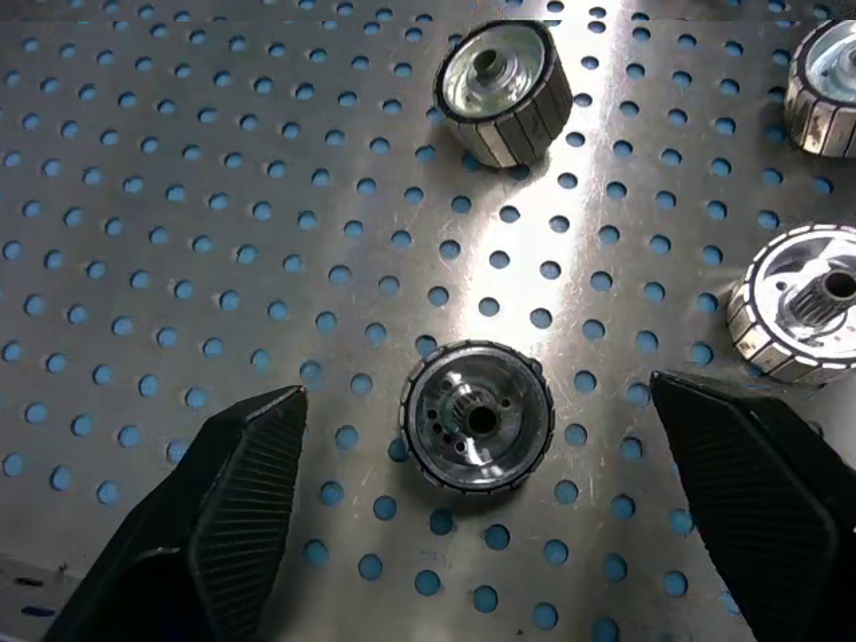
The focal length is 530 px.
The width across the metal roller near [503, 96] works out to 3.5 centimetres.
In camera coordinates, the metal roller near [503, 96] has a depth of 15.1 centimetres.
